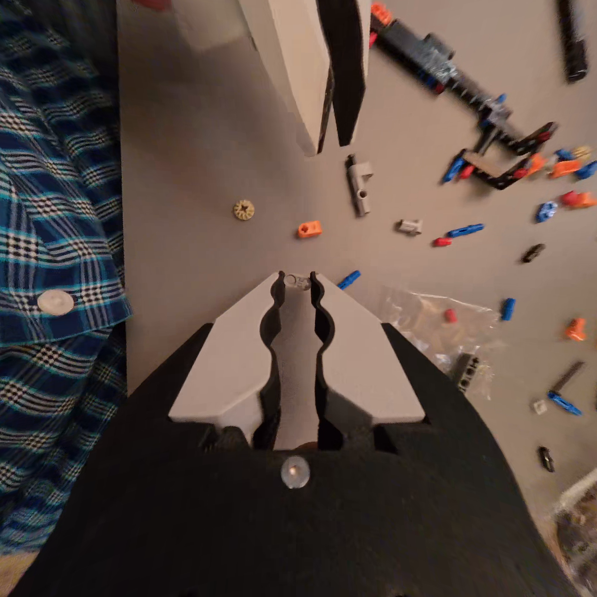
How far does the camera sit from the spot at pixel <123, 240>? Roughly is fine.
Approx. 16 centimetres

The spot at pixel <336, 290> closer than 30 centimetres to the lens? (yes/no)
Yes

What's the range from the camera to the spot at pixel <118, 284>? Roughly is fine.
Approx. 12 centimetres

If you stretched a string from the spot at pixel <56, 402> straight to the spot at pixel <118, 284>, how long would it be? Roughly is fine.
Approx. 6 centimetres

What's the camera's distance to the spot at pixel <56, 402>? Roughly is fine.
Approx. 11 centimetres

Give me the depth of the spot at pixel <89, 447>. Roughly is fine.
Approx. 17 centimetres

